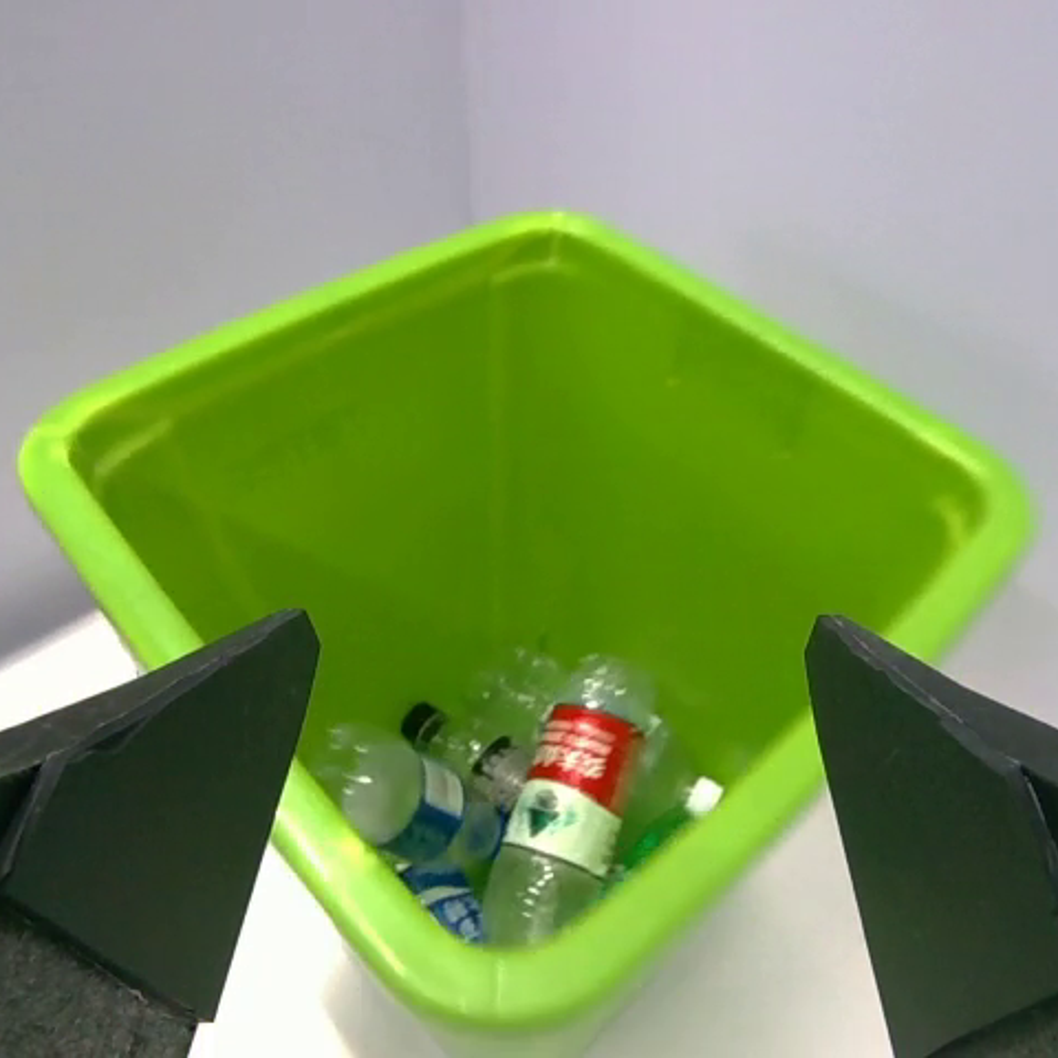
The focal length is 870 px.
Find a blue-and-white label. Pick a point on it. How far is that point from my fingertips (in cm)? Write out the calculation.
Where the fingertips would meet: at (555, 633), depth ≈ 14.9 cm
Blue-and-white label: at (435, 821), depth ≈ 50.1 cm
Forward = object depth − fingertip depth = 50.1 − 14.9 = 35.2 cm
Right of the fingertips ≈ -8.4 cm
Down from the fingertips ≈ 15.4 cm
Straight-line distance = √(forward² + right² + down²) = √(35.2² + (-8.4)² + 15.4²) = 39.3 cm
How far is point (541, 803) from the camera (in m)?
0.48
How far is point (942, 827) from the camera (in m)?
0.09
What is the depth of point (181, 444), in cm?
37.3
